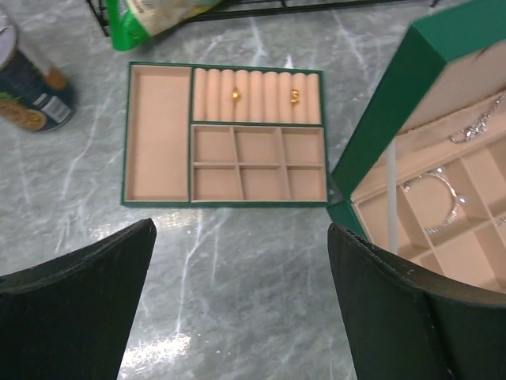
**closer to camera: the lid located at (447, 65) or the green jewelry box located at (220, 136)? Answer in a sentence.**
The lid is closer to the camera.

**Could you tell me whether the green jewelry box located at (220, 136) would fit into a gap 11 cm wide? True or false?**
false

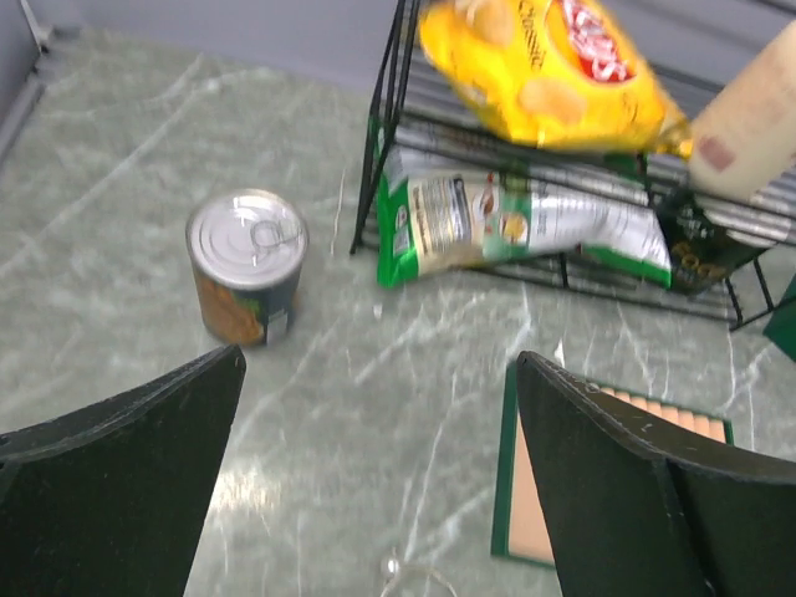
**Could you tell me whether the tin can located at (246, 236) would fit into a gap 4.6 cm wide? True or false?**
false

